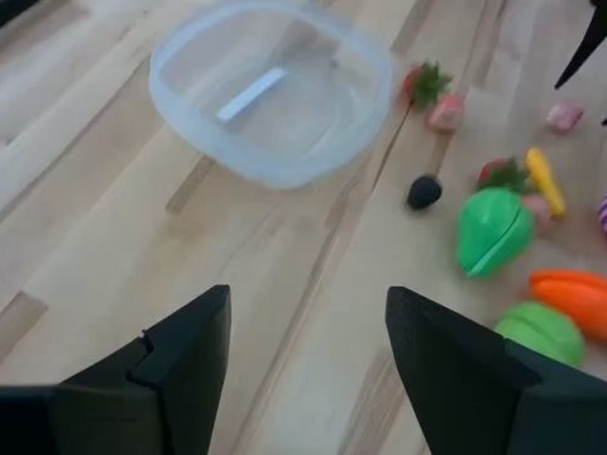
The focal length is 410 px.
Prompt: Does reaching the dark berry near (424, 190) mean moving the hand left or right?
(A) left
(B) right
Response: B

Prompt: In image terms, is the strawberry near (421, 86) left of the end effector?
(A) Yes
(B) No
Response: B

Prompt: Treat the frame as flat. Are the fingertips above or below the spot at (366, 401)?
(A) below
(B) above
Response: B

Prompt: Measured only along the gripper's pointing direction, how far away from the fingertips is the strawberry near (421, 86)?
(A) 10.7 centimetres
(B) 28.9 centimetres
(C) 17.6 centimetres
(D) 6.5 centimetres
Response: B

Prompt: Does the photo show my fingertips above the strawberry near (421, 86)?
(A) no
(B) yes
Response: A

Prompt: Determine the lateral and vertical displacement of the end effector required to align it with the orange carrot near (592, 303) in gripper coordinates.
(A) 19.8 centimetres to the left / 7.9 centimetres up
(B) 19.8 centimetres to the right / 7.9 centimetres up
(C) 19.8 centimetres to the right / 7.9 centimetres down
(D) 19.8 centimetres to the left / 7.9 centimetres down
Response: C

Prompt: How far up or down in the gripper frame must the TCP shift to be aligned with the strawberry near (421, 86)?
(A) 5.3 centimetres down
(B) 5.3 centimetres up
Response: B

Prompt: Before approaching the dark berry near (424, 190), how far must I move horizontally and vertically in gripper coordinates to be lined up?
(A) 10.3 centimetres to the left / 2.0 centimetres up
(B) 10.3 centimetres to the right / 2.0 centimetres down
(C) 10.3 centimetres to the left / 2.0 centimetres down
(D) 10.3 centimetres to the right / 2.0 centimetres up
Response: B

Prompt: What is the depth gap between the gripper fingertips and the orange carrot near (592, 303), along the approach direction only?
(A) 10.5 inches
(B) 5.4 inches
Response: B

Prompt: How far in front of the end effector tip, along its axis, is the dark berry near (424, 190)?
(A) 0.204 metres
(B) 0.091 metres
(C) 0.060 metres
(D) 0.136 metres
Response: A

